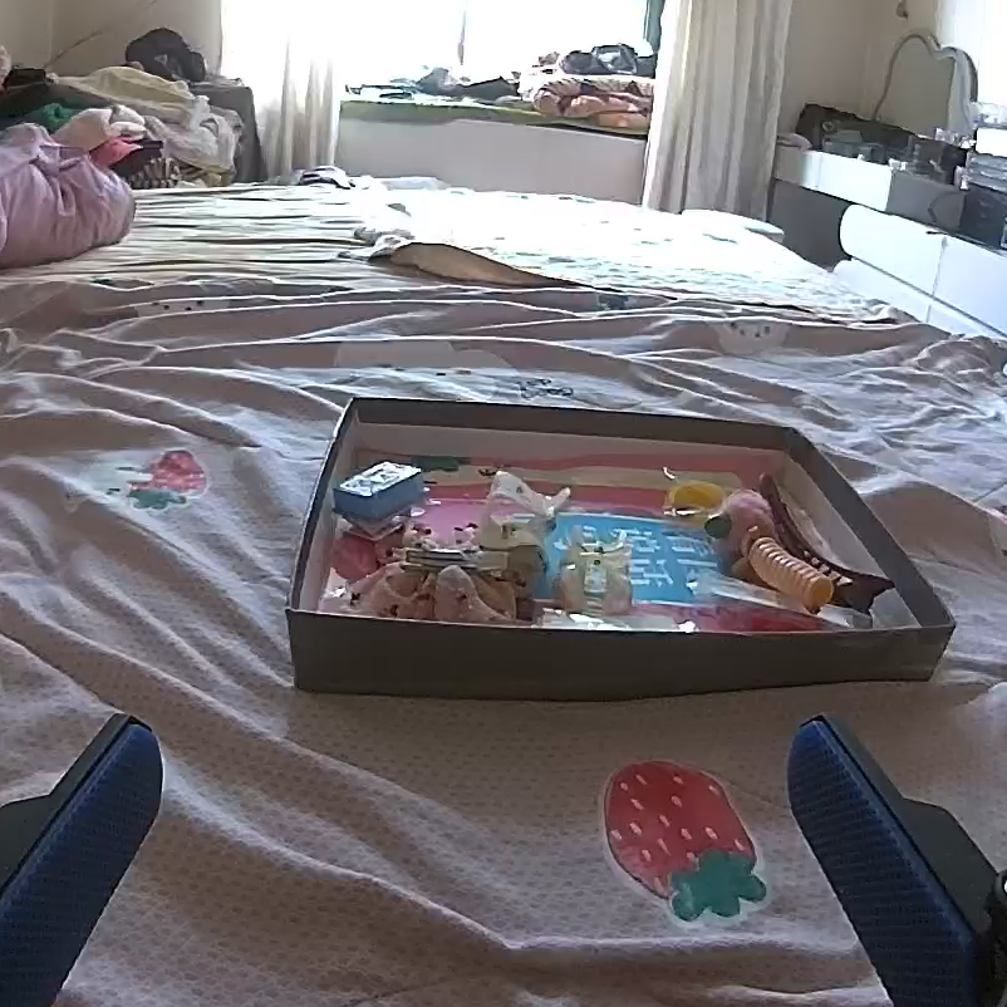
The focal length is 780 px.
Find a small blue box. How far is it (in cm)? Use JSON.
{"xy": [391, 487], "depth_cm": 39.4}
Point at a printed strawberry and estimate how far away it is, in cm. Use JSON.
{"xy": [676, 833], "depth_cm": 24.6}
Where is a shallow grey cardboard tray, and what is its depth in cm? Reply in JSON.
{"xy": [334, 652], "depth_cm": 29.5}
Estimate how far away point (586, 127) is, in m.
2.694
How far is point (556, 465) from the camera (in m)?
0.494
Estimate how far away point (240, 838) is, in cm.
21.8
